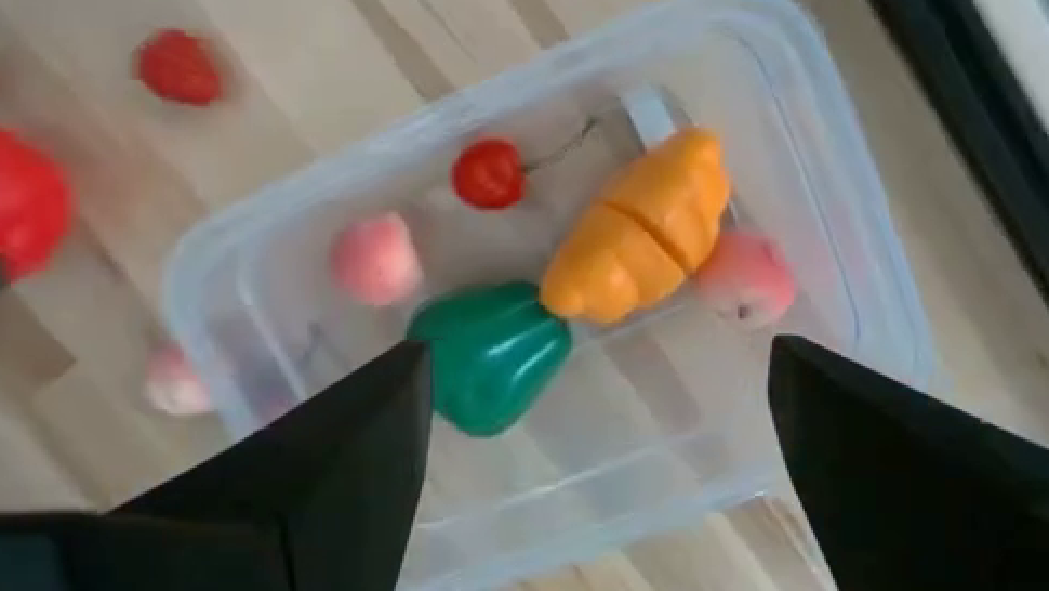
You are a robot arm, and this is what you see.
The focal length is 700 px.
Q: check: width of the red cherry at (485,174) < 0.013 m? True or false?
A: false
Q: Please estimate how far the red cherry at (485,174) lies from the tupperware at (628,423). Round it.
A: About 0.11 m, straight-line.
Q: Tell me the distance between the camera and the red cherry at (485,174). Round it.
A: Depth: 0.23 m.
